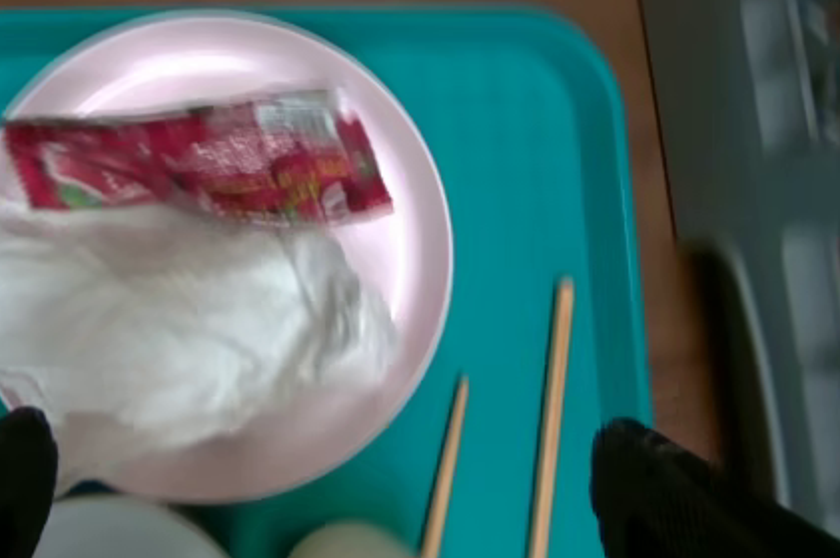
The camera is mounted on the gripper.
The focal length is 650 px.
(1) does the gripper need to shift left to line up with the white napkin near column 150, row 315
(Y/N)
Solution: Y
(2) Tell me how much farther the gripper must advance to line up with the red wrapper near column 266, row 160. [centimetres]
Solution: 16.0 centimetres
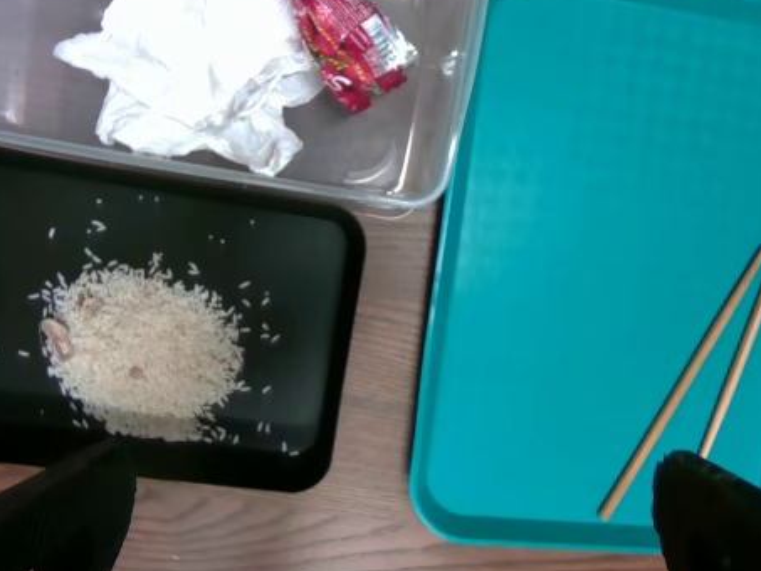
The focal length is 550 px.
(3) does the gripper need to shift left to line up with the red wrapper near column 363, row 51
(Y/N)
Solution: Y
(4) Tell me how much farther the gripper must advance to line up with the red wrapper near column 363, row 51. [centimetres]
Solution: 29.7 centimetres
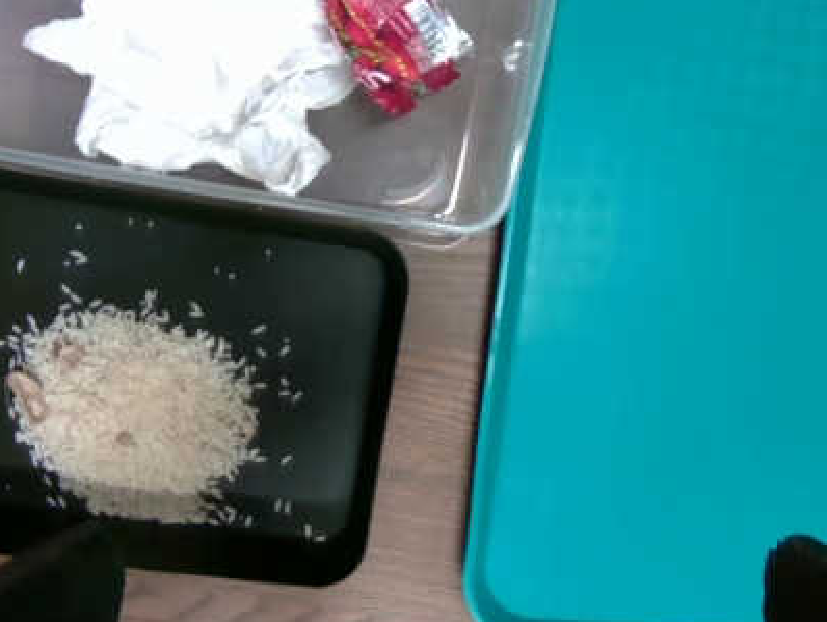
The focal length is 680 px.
(5) does the gripper need to shift left to line up with the white napkin near column 202, row 40
(Y/N)
Solution: Y
(6) Tell me how much farther the gripper must advance to line up with the red wrapper near column 406, row 40. [centimetres]
Solution: 29.7 centimetres
